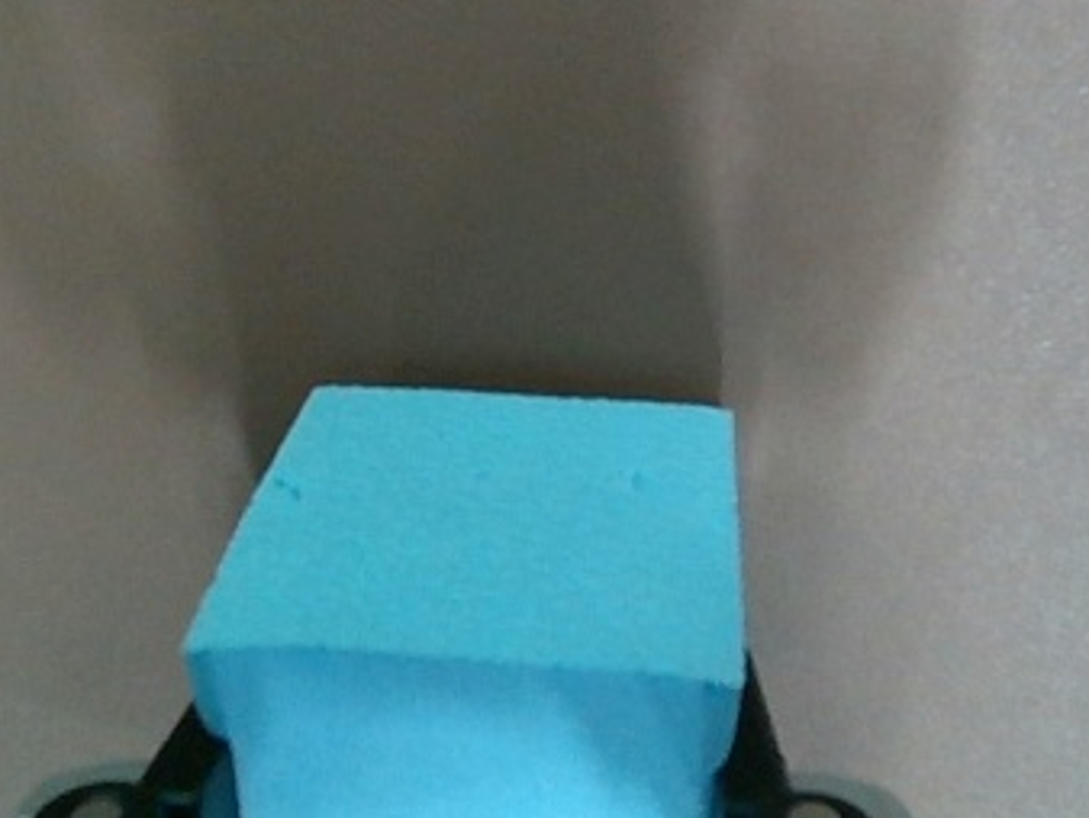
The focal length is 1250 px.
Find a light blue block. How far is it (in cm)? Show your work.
Location: (468, 636)
Endpoints: (201, 711), (732, 711)
Size in the image = 732 - 201 = 531 px
Real size ≈ 5.4 cm
Depth = focal length · real size / size in the image = 1250 · 5.4 / 531 = 12.7 cm
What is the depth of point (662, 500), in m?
0.147
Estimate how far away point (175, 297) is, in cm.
18.9
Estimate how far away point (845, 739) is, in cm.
19.4
